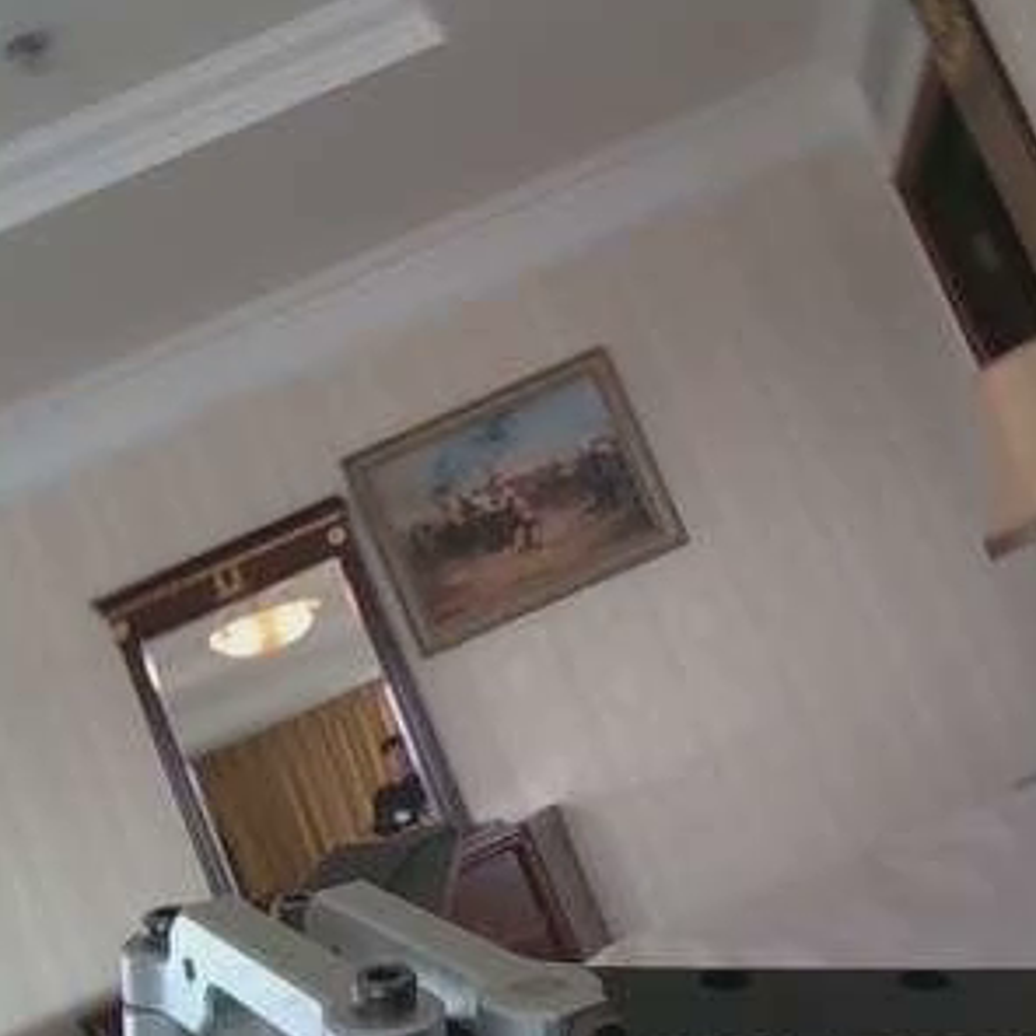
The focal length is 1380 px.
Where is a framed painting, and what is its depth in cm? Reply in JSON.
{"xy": [519, 498], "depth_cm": 372.5}
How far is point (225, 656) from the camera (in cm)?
367.3
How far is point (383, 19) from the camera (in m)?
2.851
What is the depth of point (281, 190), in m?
3.225
